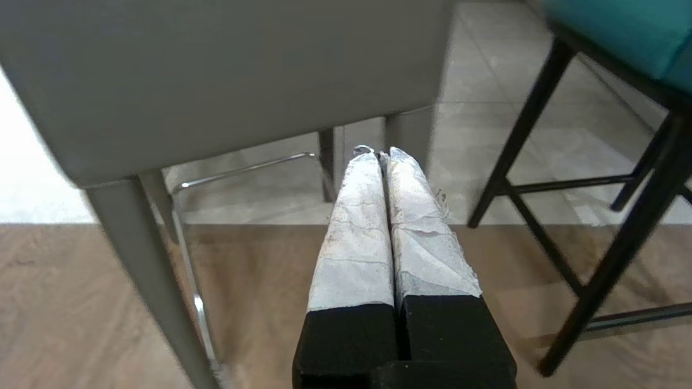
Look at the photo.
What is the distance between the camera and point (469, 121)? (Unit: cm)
140.4
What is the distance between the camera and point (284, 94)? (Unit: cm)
38.0
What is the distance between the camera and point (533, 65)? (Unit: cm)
170.6
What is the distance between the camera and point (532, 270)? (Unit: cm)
95.1
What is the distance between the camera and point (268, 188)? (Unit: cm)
115.2
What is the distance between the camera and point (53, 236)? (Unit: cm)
102.0
